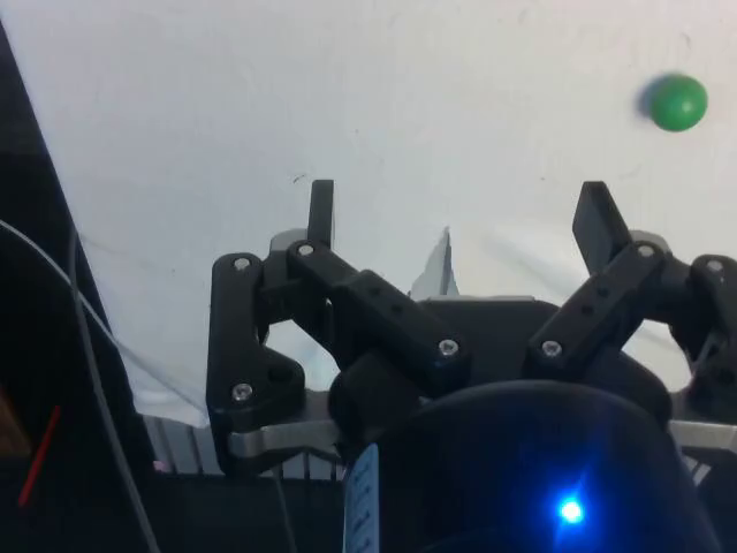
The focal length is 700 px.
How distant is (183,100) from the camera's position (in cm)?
60.2

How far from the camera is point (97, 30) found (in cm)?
55.7

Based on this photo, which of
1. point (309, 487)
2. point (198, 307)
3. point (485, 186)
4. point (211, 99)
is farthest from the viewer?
point (309, 487)

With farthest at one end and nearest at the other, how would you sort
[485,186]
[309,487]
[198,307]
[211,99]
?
[309,487] → [198,307] → [485,186] → [211,99]

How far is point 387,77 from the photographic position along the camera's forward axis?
1.905 ft

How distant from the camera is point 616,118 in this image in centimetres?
60.3

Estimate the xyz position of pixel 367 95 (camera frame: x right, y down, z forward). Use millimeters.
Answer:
(-2, -164, 593)

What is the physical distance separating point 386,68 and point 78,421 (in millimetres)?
875

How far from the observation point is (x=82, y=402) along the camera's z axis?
1186 mm

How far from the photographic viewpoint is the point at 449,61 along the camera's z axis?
1.866ft

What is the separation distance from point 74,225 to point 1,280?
19.61 inches

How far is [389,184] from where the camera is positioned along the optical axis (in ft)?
2.174

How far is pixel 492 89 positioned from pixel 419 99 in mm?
61

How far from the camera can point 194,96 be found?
0.598m

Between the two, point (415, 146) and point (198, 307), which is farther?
point (198, 307)

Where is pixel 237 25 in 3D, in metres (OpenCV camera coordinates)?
(-0.104, -0.205, 0.550)

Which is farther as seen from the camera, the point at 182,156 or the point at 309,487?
the point at 309,487

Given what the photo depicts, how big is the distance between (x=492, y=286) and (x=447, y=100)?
0.771ft

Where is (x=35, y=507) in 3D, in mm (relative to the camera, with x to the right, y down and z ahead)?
(-531, 346, 1119)

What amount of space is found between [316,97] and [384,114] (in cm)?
6.0

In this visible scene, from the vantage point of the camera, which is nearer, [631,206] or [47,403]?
[631,206]

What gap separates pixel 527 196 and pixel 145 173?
36.1 cm

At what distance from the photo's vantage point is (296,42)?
55.9cm
